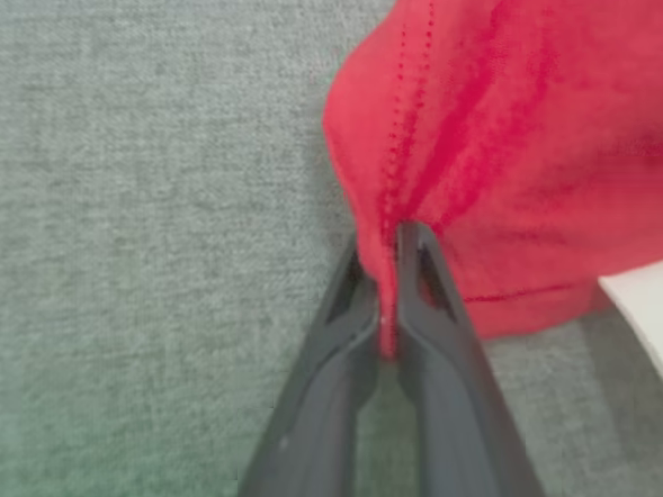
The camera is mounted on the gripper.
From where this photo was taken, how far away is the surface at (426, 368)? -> I'd say 0.08 m.
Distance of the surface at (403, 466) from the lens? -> The depth is 0.09 m.
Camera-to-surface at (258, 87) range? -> About 0.11 m.
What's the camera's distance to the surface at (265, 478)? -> Maybe 0.06 m.
